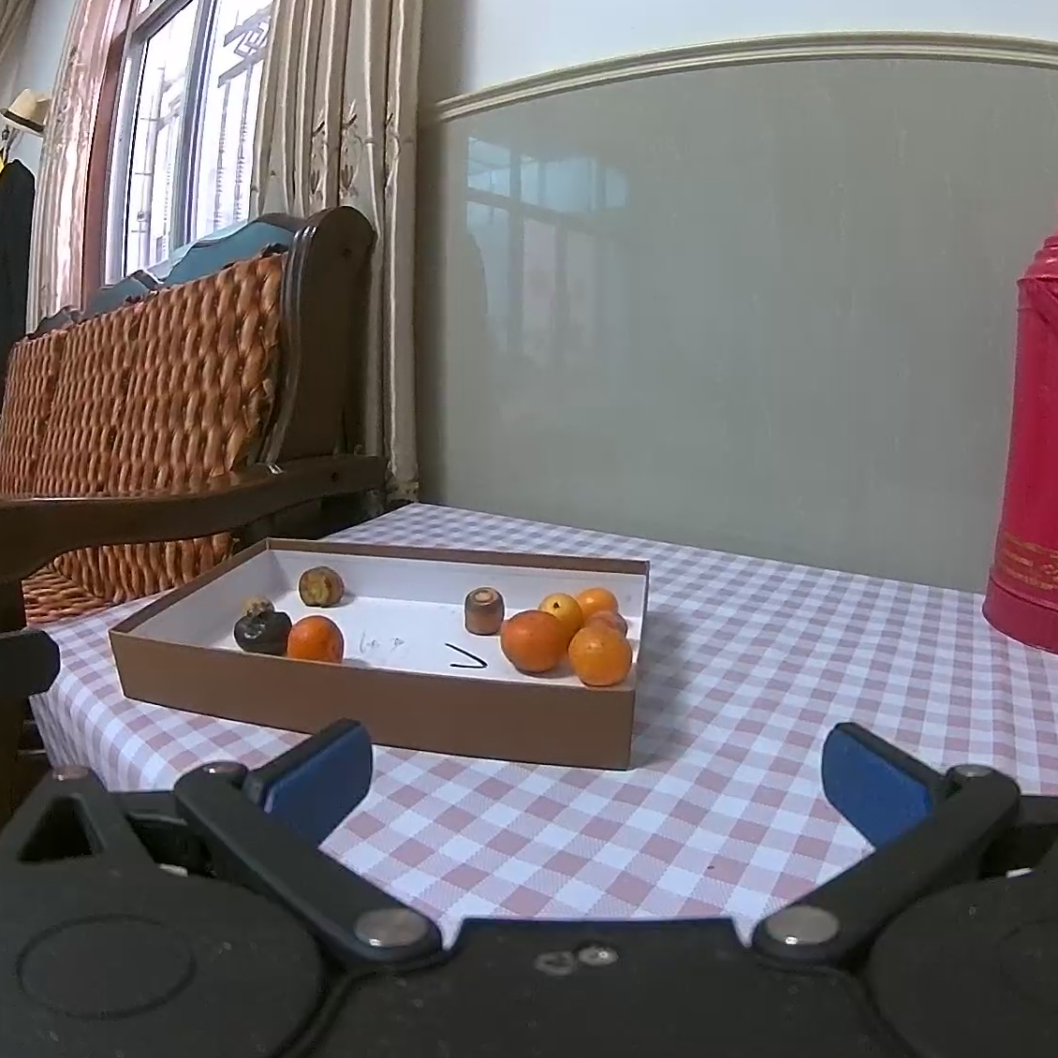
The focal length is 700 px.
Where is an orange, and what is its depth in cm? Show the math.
Position in the image: (597, 652)
Opposite edges: (570, 663), (630, 648)
Size in pixels = √((630 − 570)² + (663 − 648)²) = 62 px
True size ≈ 3.8 cm
Depth = focal length × true size / size in pixels = 700 × 3.8 / 62 = 42.9 cm
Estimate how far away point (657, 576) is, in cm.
64.2
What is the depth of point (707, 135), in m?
0.650
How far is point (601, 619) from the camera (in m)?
0.471
